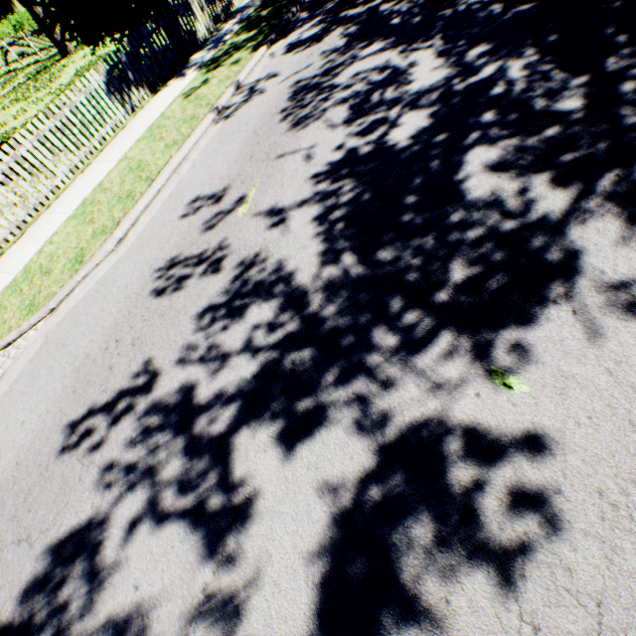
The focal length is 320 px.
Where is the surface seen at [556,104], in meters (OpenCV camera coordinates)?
(3.13, -2.81, 4.19)

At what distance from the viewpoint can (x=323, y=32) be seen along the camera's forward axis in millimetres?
8141

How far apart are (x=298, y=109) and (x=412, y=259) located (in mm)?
4693

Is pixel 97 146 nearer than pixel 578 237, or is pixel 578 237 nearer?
pixel 578 237

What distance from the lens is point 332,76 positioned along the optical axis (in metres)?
6.68

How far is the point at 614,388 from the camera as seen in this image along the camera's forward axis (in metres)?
2.45

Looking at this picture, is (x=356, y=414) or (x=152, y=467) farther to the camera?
(x=152, y=467)

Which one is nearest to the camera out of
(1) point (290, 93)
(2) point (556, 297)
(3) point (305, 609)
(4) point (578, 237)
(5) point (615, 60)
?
(3) point (305, 609)

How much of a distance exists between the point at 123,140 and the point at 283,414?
352 inches

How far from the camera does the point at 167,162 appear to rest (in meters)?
6.76

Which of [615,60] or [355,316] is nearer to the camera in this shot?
[355,316]

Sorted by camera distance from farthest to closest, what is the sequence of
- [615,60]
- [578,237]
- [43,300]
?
[43,300], [615,60], [578,237]

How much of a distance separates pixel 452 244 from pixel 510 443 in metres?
2.11

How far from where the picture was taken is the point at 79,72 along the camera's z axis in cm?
1475

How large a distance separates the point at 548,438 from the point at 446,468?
79 cm

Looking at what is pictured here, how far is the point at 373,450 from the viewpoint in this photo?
2.74 m

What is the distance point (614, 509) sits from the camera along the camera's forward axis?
6.93ft

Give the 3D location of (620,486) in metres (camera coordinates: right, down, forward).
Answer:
(2.06, 1.14, 2.16)

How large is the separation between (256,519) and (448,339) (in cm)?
236

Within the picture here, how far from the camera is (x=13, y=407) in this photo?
4406mm

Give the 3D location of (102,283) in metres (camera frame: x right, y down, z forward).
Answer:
(-3.59, -0.57, 5.30)

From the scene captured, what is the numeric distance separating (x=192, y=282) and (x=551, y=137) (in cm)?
506

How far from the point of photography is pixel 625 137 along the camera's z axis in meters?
3.58
